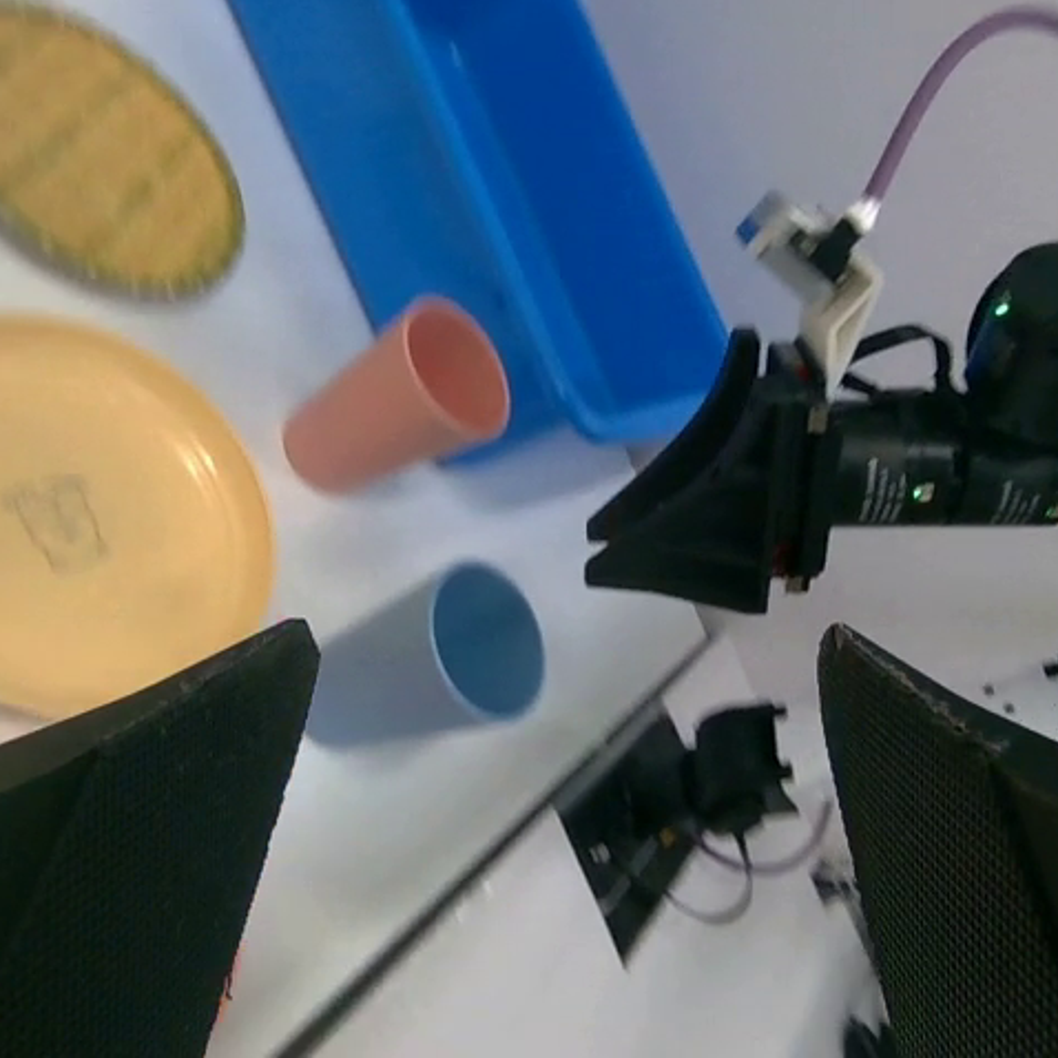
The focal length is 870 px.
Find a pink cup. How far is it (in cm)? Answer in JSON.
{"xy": [426, 395], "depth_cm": 47.3}
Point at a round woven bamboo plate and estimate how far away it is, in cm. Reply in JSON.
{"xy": [67, 138], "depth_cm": 48.0}
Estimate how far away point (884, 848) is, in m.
0.110
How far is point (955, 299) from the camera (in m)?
0.785
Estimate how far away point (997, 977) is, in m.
0.079
